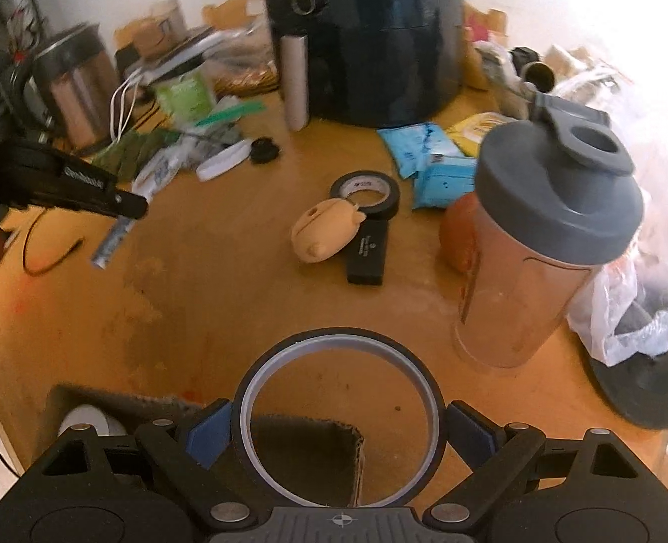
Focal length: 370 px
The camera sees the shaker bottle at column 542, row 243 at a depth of 5.7 inches.
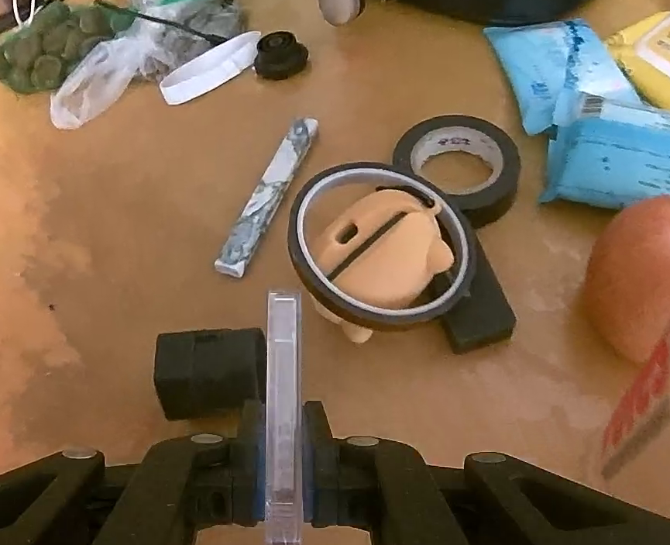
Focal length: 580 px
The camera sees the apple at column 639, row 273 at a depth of 8.7 inches.
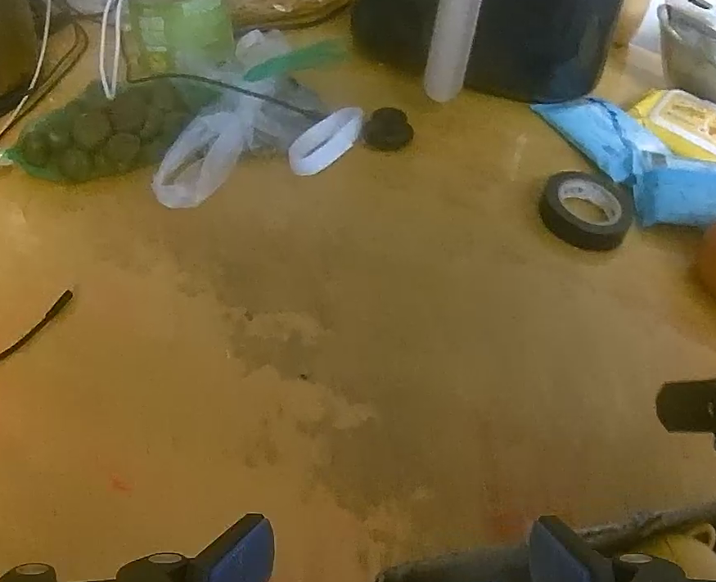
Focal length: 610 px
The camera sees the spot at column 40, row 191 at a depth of 17.6 inches.
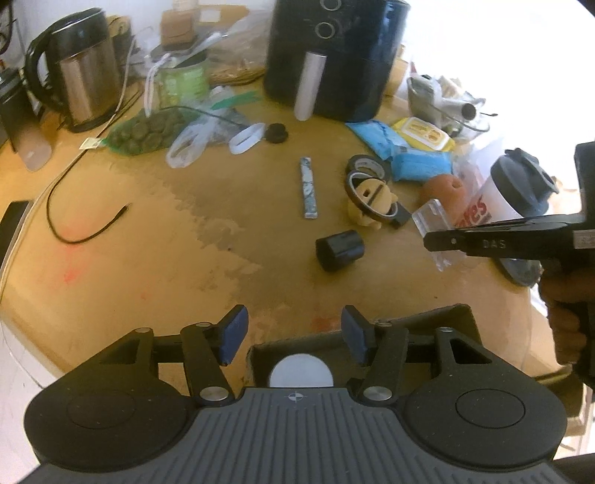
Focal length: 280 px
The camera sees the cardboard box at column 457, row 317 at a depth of 10.3 inches.
